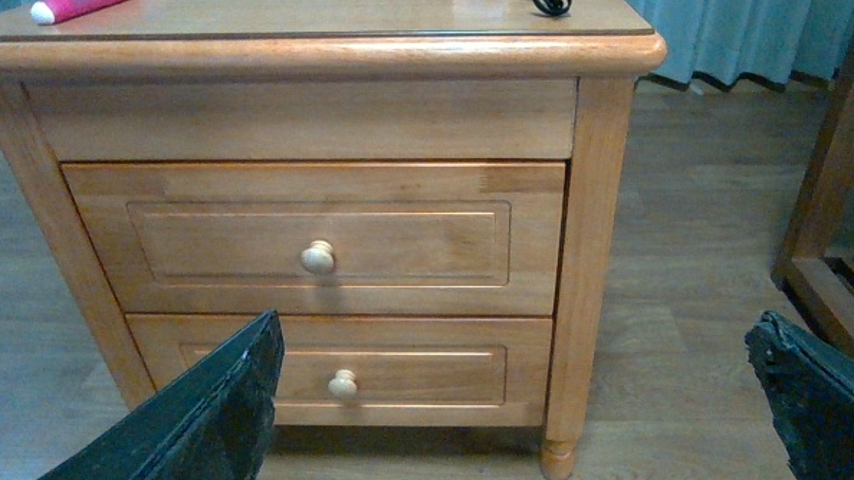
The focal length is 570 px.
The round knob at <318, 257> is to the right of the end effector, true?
no
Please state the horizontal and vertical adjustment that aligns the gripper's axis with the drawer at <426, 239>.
Aligning the claw with the drawer at <426, 239> in the tool frame takes 1.4 inches to the left and 7.1 inches down.
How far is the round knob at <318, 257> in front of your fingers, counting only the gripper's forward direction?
10.7 inches ahead.
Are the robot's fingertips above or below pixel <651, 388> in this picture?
The robot's fingertips appear above pixel <651, 388> in the picture.
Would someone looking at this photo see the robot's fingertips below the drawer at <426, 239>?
Yes.
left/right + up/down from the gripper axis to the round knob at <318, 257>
Go 4.6 inches to the left and 7.3 inches down.
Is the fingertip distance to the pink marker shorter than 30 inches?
yes
